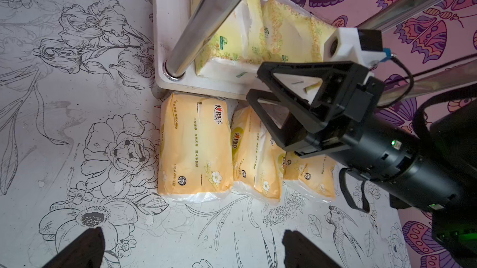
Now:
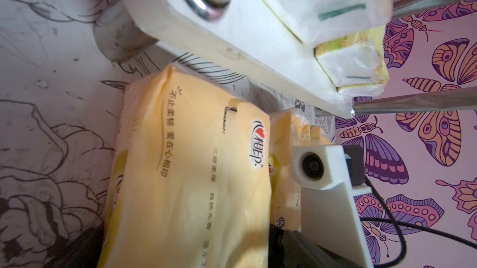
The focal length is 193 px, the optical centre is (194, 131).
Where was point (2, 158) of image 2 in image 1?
[128, 129]
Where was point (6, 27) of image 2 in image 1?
[128, 94]
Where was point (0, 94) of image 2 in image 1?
[127, 112]
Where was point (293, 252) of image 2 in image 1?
on the gripper
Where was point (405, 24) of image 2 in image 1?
[430, 19]
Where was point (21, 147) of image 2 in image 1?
[132, 126]
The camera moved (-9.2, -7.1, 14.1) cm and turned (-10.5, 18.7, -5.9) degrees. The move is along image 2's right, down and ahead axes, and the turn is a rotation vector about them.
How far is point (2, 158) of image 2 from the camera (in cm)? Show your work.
Match in image 1: (128, 129)
Lens distortion: small
With the camera's turn undone = (128, 129) rotated by (10.5, -18.7, 5.9) degrees = (45, 77)
Parallax in y = 77 - 158 = -81 px
Pixels from centre = 77 - 131 = -54 px
Depth = (focal length × move down - pixels from centre × move ahead) / parallax = (193 × (-7.1) - (-54) × 14.1) / (-81) = (-1370.3 - (-761.4)) / (-81) = -608.9 / (-81) = 7.5 cm
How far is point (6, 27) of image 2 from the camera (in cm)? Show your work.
Match in image 1: (128, 94)
Lens distortion: small, but non-square pixels can throw off triangulation
Depth ≈ 7.6 cm
